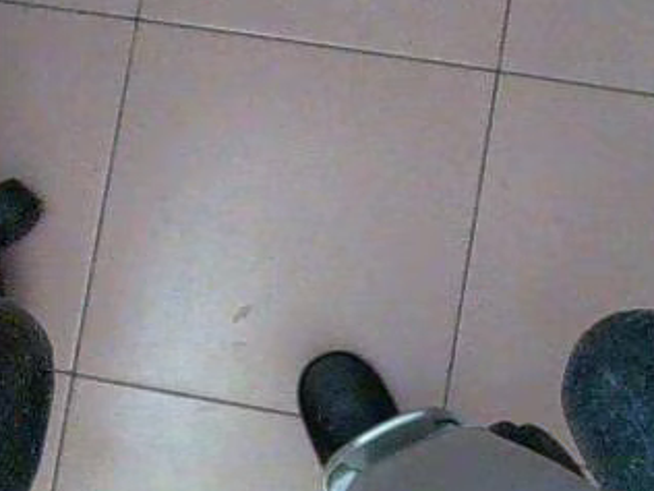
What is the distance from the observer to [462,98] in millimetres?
652

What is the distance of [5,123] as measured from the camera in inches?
25.67

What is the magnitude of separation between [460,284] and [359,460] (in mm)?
248

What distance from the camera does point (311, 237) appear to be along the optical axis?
0.647m

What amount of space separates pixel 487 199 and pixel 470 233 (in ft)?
0.092

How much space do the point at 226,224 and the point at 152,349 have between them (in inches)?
4.46

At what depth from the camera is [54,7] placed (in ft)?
2.148

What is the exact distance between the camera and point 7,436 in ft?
0.268

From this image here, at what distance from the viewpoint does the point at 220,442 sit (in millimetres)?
638

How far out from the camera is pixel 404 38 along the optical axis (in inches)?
25.69

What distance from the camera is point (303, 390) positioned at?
611 millimetres

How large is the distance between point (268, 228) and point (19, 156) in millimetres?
206

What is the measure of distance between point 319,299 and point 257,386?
0.083m

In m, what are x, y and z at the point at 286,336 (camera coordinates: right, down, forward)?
(-0.032, 0.070, 0.643)

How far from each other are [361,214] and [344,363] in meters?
0.116

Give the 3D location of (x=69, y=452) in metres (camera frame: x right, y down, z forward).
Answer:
(-0.204, 0.163, 0.639)

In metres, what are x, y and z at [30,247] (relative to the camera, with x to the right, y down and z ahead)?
(-0.237, 0.001, 0.649)

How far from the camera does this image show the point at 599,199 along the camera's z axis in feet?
2.131
